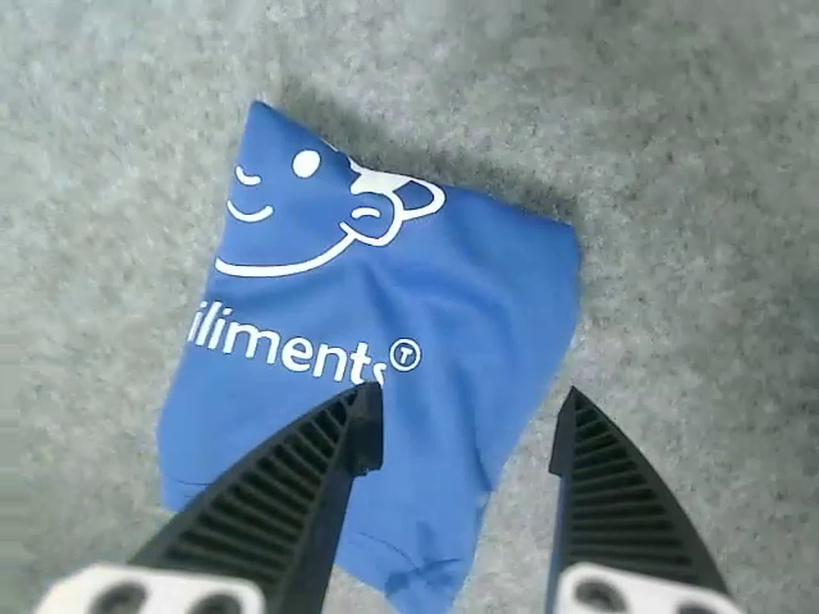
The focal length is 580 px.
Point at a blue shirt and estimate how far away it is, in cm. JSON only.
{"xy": [356, 274], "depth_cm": 22.4}
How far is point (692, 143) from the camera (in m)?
0.21
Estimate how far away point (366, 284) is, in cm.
22.4
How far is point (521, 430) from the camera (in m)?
0.23
